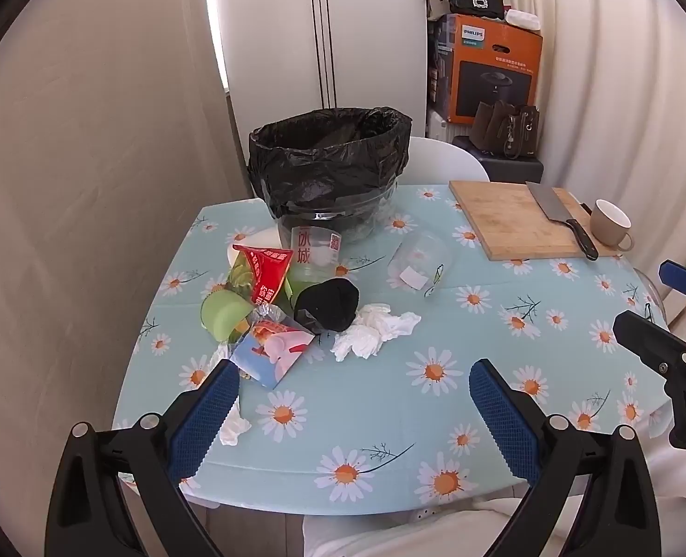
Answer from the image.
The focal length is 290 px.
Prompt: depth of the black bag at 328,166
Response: 341 millimetres

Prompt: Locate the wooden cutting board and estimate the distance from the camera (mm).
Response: 521,221, 479 millimetres

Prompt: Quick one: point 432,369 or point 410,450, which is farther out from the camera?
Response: Point 432,369

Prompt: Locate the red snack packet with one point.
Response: 263,270

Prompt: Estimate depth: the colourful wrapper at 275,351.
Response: 319 millimetres

